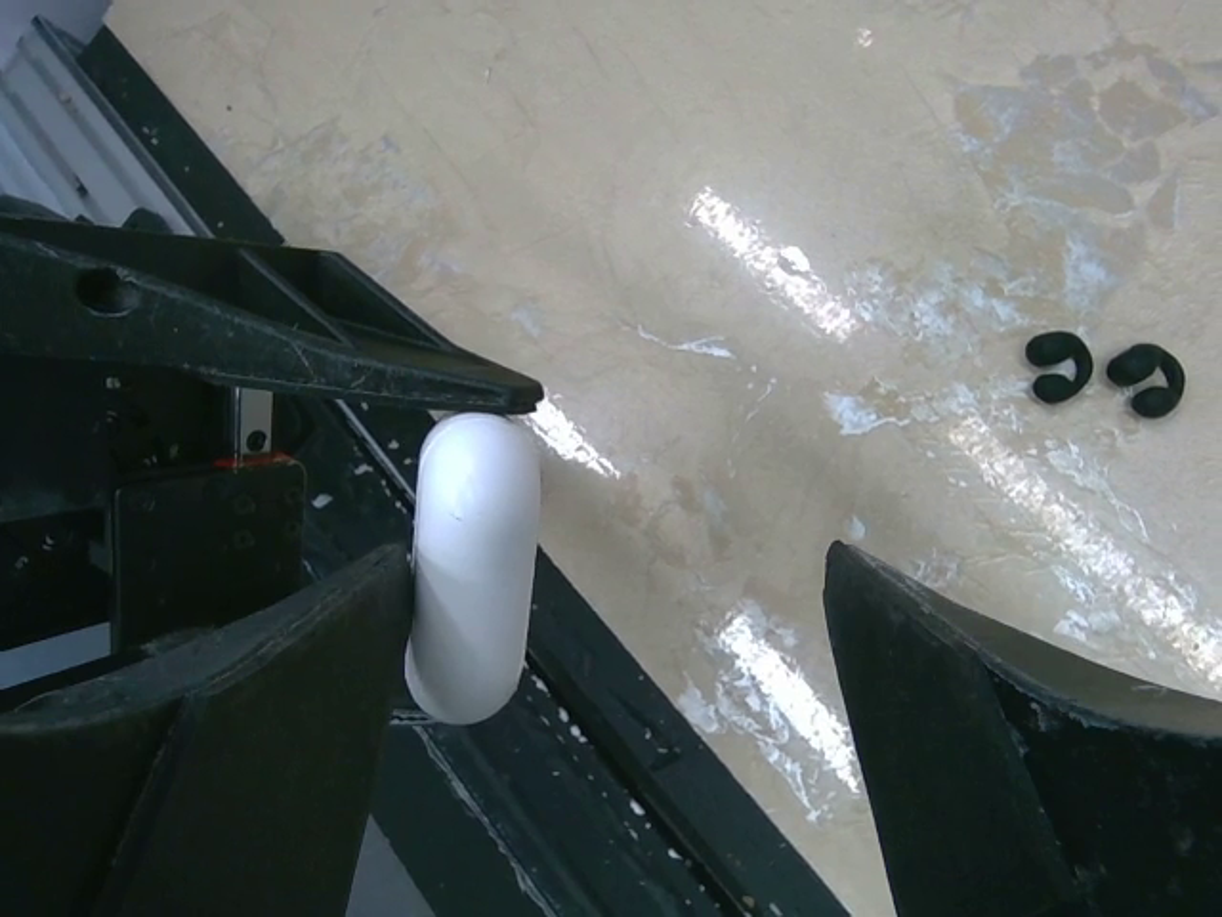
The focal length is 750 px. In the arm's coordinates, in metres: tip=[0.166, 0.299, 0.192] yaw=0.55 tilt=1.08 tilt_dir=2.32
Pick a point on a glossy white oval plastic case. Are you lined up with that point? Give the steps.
Glossy white oval plastic case: pixel (478, 486)
Spot straight below the gripper: (770, 578)
Gap right in the picture ~ -0.022 m
Gap up in the picture ~ 0.014 m
Picture right, in the arm's axes = (cos(yaw), sin(yaw)) = (cos(0.55), sin(0.55)) = (0.853, 0.523)
Picture up, in the arm's axes = (-sin(yaw), cos(yaw)) = (-0.523, 0.853)
Move = gap right * picture right + gap up * picture up = -0.022 * (0.853, 0.523) + 0.014 * (-0.523, 0.853) = (-0.026, 0.000) m
Goal = tip + move = (0.166, 0.299) + (-0.026, 0.000) = (0.140, 0.299) m
Length of the move = sqrt((-0.026)**2 + 0.000**2) = 0.026 m
Lined up (within 0.02 m)? 0.026 >= 0.02, so no
